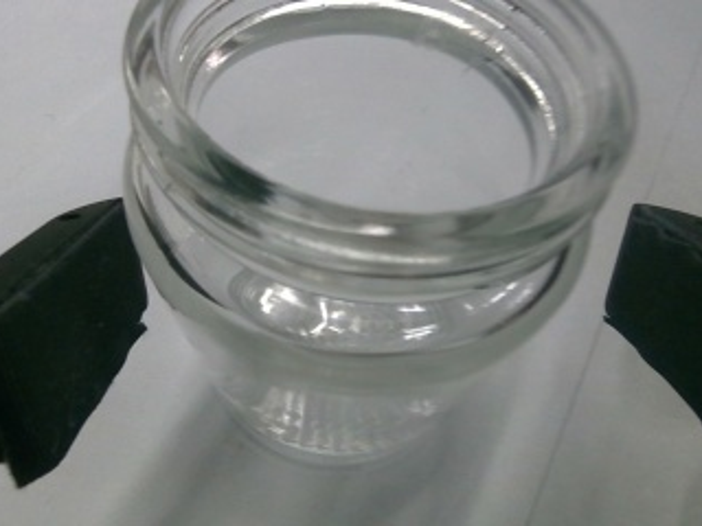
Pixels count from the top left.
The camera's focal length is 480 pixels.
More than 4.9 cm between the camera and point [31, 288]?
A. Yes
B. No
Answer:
A.
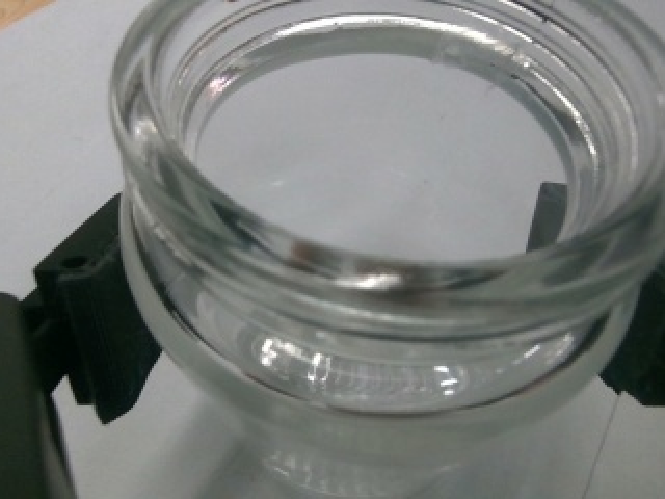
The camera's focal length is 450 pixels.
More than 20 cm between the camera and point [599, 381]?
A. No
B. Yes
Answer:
A.
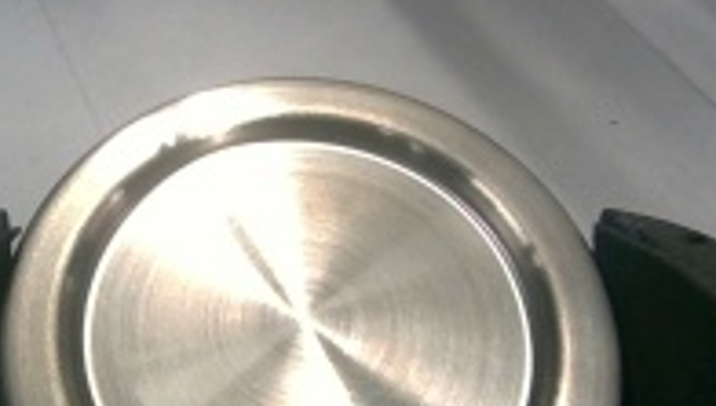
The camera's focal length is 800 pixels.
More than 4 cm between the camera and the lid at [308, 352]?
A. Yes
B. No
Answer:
A.
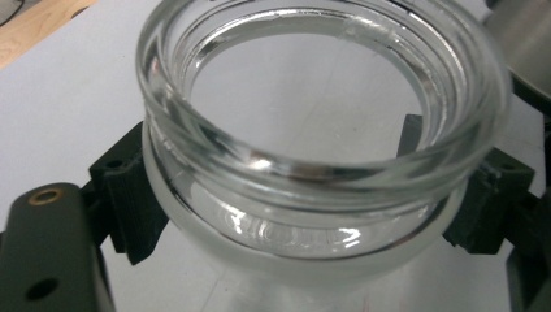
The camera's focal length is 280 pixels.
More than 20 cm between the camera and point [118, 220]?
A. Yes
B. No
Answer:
B.
